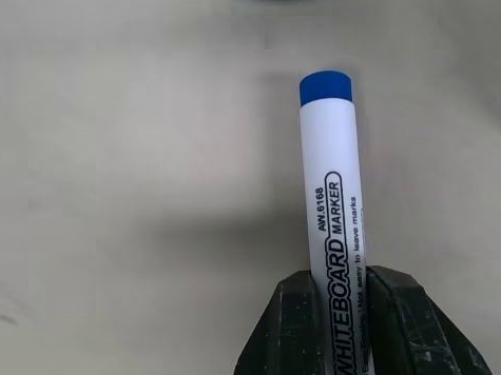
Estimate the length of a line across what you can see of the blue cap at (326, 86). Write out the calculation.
Physical size ≈ 1.2 cm
Edges: (299, 89), (351, 85)
Size in pixels = √((351 − 299)² + (89 − 85)²) = 52 px
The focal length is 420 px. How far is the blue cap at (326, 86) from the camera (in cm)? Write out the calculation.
Depth = focal length × physical size ÷ size in pixels = 420 × 1.2 ÷ 52 = 9.7 cm
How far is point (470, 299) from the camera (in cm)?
11.1
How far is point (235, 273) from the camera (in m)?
0.111
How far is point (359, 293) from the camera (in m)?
0.095
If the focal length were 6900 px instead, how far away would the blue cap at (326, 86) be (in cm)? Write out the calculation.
Depth = focal length × physical size ÷ size in pixels = 6900 × 1.2 ÷ 52 = 159.2 cm
